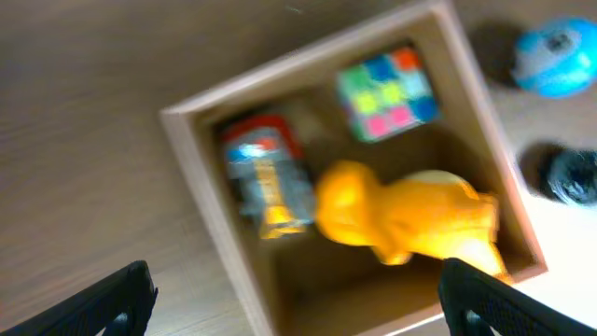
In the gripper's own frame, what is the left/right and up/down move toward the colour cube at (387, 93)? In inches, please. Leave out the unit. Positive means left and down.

[-2.6, -0.9]

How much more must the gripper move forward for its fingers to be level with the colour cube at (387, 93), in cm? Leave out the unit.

15.9

